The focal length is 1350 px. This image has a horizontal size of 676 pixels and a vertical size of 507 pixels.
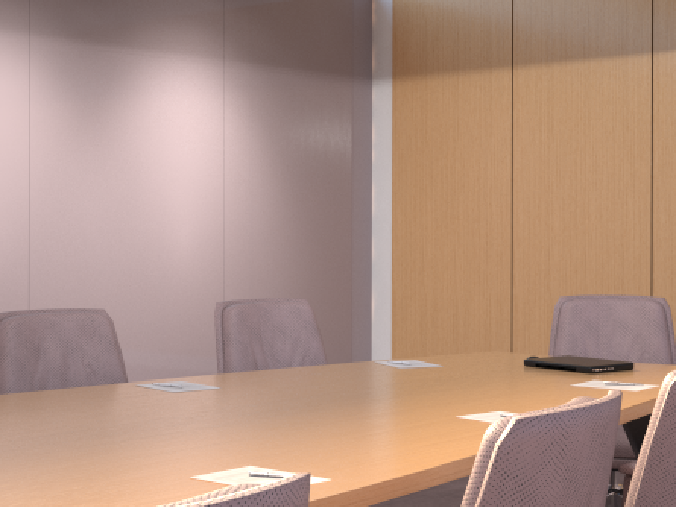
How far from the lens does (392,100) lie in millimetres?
10060

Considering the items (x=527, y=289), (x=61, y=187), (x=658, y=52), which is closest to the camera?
(x=61, y=187)

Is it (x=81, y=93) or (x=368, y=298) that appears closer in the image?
(x=81, y=93)

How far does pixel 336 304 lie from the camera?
993cm

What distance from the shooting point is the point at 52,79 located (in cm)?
798

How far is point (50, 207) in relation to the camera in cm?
799

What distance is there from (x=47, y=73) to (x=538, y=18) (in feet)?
11.1

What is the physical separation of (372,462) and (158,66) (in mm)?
6087

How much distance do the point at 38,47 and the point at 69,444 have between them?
5195mm

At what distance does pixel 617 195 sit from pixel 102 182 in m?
3.33

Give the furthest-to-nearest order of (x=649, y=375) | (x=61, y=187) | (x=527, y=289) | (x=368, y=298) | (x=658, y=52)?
(x=368, y=298), (x=527, y=289), (x=658, y=52), (x=61, y=187), (x=649, y=375)

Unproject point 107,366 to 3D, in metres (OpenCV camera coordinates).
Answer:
(-0.81, 0.40, 4.77)

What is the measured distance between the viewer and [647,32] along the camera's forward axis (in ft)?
28.4

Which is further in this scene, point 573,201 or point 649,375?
point 573,201

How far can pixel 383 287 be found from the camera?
10.2 metres

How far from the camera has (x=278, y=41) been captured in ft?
30.9

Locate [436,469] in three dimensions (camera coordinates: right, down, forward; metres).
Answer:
(0.21, 0.45, 2.80)

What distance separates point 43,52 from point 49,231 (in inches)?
41.3

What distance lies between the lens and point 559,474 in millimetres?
2197

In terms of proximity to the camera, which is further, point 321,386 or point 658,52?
point 658,52

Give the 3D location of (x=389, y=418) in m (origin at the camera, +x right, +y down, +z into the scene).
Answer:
(0.13, 0.43, 3.50)

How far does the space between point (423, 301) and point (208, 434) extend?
6.74 metres

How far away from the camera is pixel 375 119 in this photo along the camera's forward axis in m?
10.2
